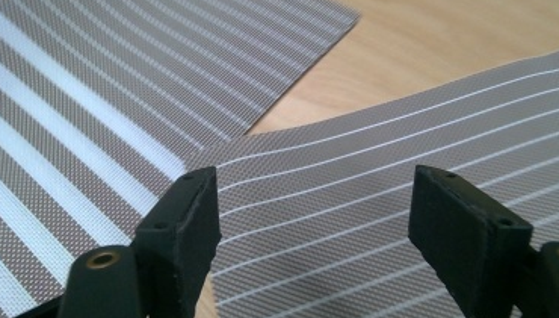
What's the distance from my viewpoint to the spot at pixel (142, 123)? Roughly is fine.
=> 0.19m
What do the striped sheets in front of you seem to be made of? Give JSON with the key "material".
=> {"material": "woven synthetic or fabric"}
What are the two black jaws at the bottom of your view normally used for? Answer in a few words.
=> Gripping and holding objects
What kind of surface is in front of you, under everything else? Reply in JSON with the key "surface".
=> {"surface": "light wood-look tabletop"}
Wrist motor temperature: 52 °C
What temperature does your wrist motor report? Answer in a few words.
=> 52 °C
